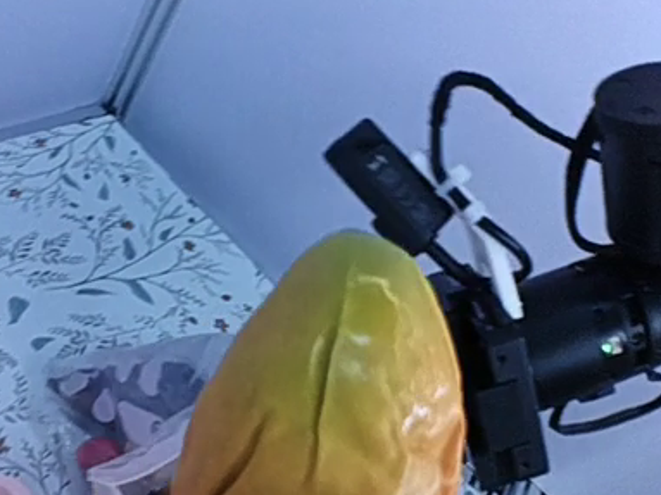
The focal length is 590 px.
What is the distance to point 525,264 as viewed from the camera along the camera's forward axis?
0.723 feet

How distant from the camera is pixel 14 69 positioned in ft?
1.84

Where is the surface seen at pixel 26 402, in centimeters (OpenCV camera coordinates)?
(-24.1, 12.7, 41.8)

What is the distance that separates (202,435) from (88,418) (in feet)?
1.31

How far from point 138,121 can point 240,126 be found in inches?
6.56

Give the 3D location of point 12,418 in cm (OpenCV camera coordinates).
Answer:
(-24.6, 13.7, 40.2)

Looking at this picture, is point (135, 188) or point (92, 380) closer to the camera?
point (92, 380)

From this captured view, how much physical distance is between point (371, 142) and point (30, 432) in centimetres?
36.2

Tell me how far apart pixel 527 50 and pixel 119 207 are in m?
0.46

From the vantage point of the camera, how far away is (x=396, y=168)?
0.702ft

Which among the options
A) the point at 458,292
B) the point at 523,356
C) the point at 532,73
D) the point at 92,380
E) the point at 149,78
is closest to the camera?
the point at 523,356

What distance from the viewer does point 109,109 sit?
0.75m

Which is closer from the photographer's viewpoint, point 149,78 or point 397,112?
point 397,112

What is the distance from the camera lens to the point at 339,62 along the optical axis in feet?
2.01

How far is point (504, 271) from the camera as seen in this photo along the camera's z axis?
0.21m

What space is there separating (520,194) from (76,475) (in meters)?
0.49

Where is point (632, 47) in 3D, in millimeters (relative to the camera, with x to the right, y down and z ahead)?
(286, -183, 482)

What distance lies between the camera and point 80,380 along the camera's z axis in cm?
42.1

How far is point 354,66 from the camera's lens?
60.7cm

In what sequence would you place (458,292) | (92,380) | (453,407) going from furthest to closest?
(92,380) → (458,292) → (453,407)

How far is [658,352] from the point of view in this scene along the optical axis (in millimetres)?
211

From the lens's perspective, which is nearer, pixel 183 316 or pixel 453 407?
pixel 453 407

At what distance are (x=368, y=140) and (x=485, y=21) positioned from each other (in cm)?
38.8
